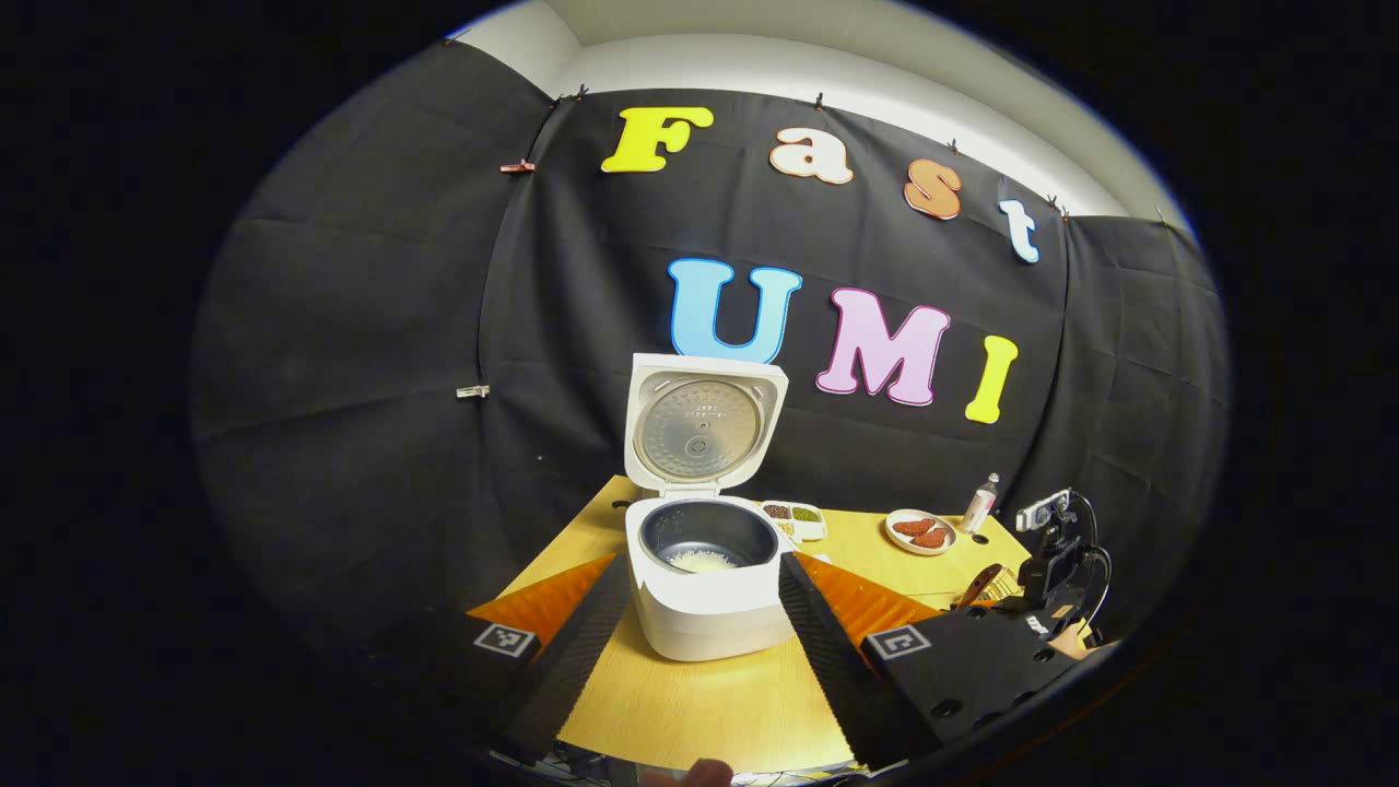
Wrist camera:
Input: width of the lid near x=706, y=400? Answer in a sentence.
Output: To fit around the lid near x=706, y=400, the fingers should spread 23.0 centimetres.
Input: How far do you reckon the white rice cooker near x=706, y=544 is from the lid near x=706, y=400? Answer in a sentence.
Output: The real-world distance between the white rice cooker near x=706, y=544 and the lid near x=706, y=400 is approximately 28.4 centimetres.
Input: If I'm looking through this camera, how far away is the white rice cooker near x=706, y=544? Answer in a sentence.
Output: From where the picture was taken, the white rice cooker near x=706, y=544 is about 55.2 centimetres away.
